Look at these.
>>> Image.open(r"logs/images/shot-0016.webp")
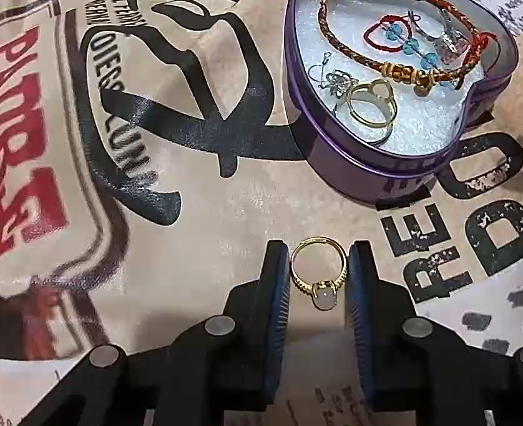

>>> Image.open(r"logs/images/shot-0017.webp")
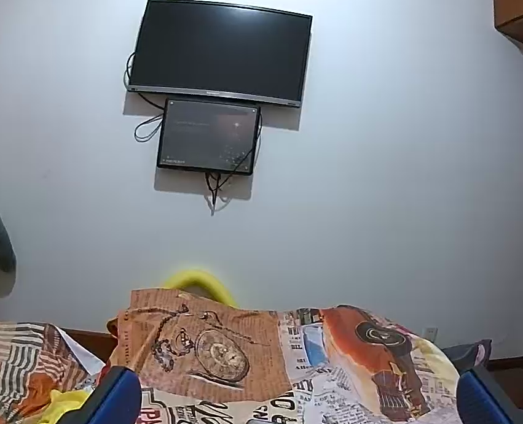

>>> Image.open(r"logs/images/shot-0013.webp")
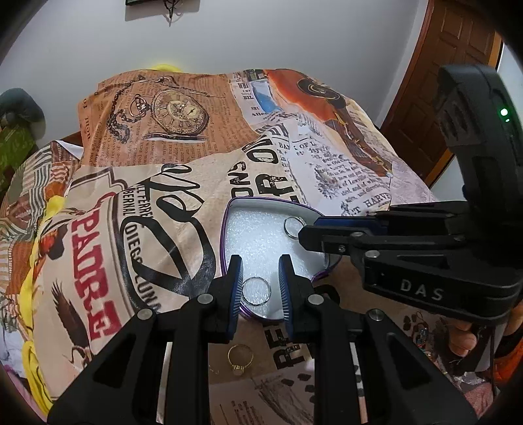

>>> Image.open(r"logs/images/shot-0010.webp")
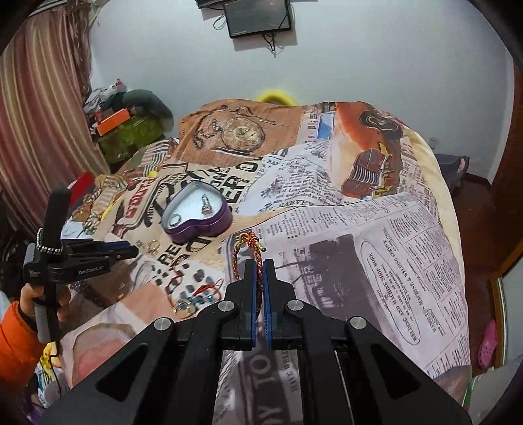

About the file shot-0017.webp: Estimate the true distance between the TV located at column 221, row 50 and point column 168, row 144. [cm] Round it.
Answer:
45
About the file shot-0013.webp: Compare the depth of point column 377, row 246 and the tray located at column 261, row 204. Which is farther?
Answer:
tray located at column 261, row 204
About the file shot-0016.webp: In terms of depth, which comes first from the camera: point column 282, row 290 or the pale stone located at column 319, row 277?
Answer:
point column 282, row 290
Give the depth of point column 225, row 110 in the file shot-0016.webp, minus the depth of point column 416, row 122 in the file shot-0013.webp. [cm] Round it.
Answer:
-120
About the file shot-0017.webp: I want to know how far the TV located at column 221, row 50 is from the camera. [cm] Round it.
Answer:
149
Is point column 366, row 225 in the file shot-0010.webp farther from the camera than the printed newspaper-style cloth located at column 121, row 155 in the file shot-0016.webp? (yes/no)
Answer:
Yes.
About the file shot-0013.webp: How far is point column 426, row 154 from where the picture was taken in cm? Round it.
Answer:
134
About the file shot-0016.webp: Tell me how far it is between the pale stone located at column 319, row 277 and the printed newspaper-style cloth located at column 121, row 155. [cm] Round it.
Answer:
8
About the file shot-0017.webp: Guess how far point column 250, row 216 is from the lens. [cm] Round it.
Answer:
163
